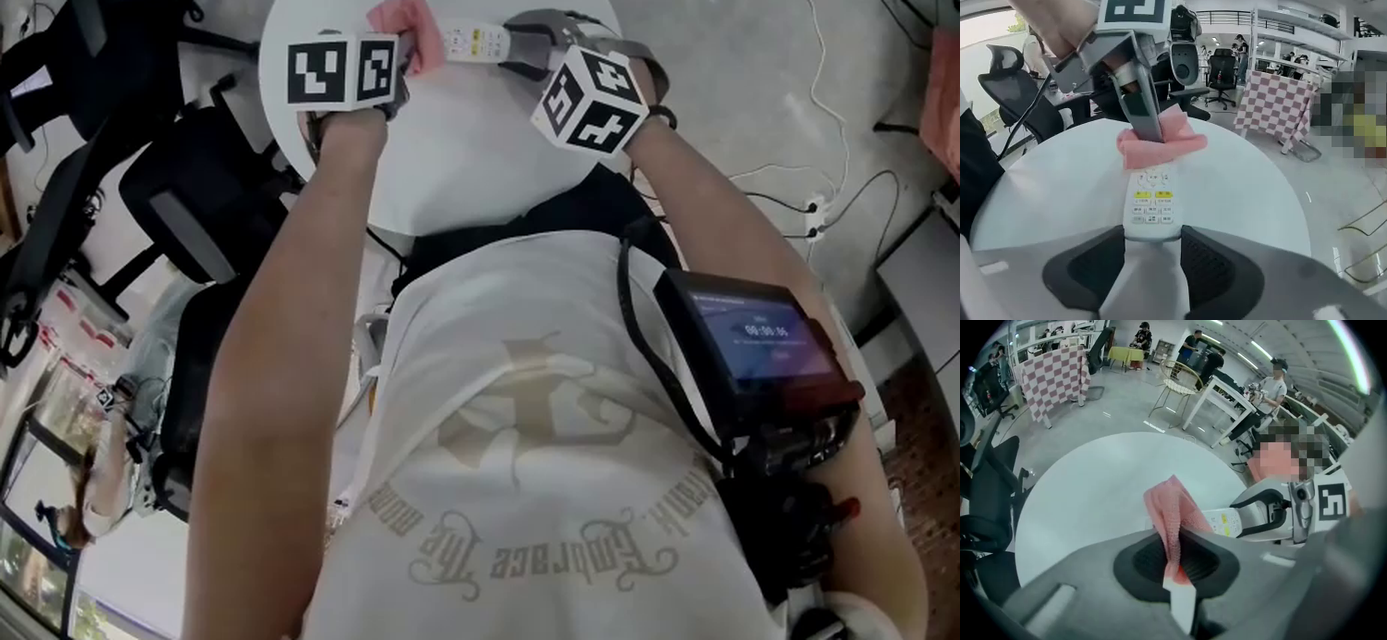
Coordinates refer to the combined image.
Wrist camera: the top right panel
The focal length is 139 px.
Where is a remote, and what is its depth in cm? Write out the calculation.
Pixel: (1151, 199)
Edges: (1125, 206), (1178, 200)
Apparent size = sqrt((1178 - 1125)^2 + (206 - 200)^2) = 53 px
Real size ≈ 4.5 cm
Depth = focal length * real size / apparent size = 139 * 4.5 / 53 = 11.8 cm
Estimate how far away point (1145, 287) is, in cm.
8.8
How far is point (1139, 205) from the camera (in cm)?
11.1
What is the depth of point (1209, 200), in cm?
15.9
